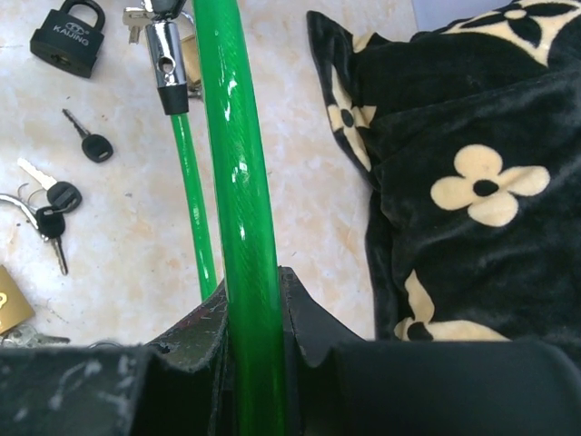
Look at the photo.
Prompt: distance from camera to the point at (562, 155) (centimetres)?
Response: 42.9 cm.

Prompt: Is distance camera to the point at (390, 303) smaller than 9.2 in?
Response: No.

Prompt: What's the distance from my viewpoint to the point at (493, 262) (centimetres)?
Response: 42.8 cm.

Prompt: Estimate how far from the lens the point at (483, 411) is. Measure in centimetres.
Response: 3.2 cm.

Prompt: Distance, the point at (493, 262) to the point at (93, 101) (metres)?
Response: 0.456 m.

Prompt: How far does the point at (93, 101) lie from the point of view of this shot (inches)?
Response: 15.7 in.

